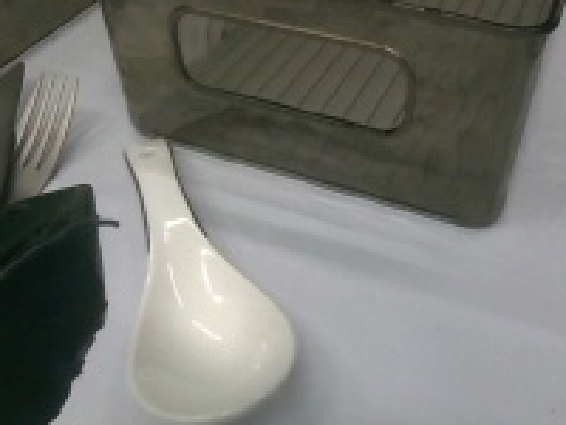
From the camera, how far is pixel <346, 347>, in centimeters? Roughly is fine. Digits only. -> 18
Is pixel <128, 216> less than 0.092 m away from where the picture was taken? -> No.
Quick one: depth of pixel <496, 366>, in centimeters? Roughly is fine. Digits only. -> 17
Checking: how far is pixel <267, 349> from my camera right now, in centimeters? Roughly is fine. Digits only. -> 16
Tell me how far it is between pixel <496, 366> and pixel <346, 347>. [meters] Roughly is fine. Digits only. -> 0.04
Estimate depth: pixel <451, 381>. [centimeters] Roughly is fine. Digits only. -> 17
